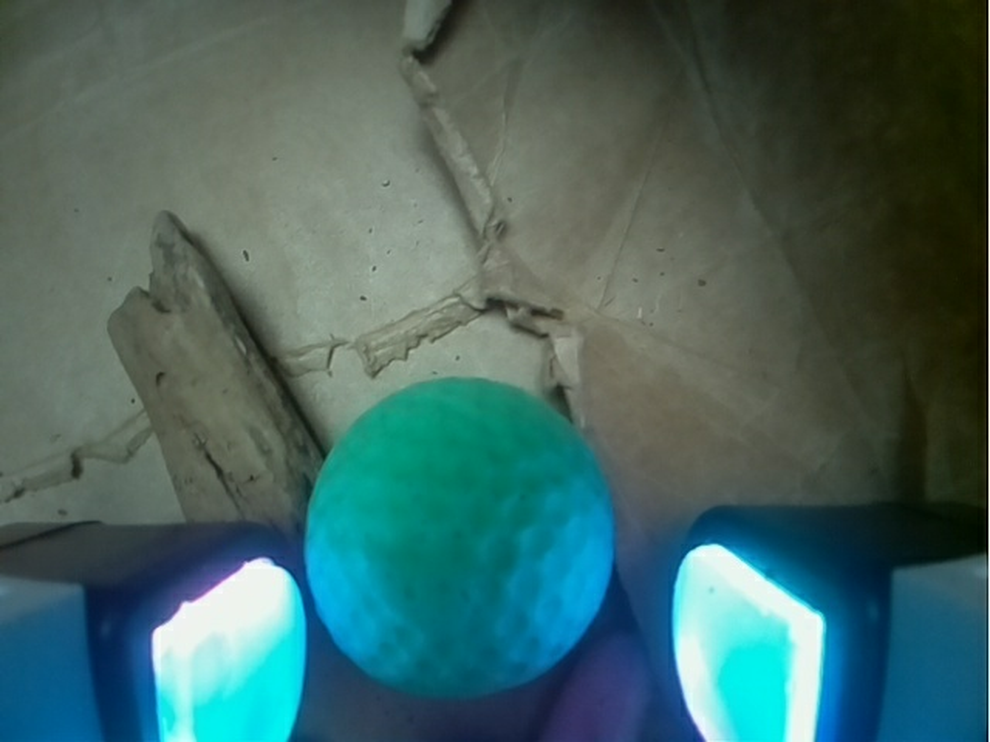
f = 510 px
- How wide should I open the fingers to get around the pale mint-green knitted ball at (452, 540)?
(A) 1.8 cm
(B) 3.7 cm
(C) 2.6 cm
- B
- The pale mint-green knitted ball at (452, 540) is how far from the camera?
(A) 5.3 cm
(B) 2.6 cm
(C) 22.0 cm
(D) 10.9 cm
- A
